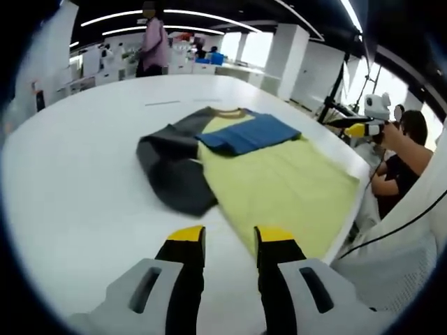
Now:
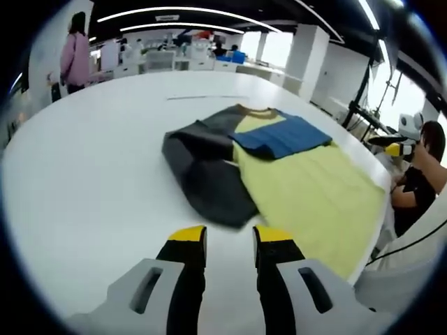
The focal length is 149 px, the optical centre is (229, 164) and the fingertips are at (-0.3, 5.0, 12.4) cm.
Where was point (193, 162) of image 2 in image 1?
[160, 162]
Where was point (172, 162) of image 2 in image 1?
[144, 163]
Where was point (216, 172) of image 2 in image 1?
[181, 169]
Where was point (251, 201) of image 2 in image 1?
[211, 193]
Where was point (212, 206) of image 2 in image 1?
[177, 198]
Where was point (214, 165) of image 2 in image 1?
[180, 163]
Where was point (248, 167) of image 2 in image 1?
[210, 163]
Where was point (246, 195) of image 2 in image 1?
[207, 188]
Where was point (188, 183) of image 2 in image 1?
[156, 180]
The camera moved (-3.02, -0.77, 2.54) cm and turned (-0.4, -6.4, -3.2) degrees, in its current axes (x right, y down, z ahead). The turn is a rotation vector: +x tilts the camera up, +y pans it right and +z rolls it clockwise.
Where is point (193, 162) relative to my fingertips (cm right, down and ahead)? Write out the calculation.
Same point in image 1: (160, 162)
Lens distortion: too large to triangulate
Estimated depth ≈ 16.3 cm
Right of the camera = (x − centre x) × depth ÷ focal length = (193 − 229) × 16.3 ÷ 149 = -3.9 cm
Down from the camera = (y − centre y) × depth ÷ focal length = (162 − 164) × 16.3 ÷ 149 = -0.2 cm
Offset = (right, down, depth) − fingertips = (-3.9, -0.2, 16.3) − (-0.3, 5.0, 12.4) = (-3.6, -5.2, 3.9) cm
Between the fingers? no
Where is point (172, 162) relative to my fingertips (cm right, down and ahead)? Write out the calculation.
Same point in image 1: (144, 163)
Lens distortion: too large to triangulate
Estimated depth ≈ 16.4 cm
Right of the camera ≈ -6.6 cm
Down from the camera ≈ -0.2 cm
Offset = (right, down, depth) − fingertips = (-6.6, -0.2, 16.4) − (-0.3, 5.0, 12.4) = (-6.3, -5.2, 4.0) cm
Between the fingers? no
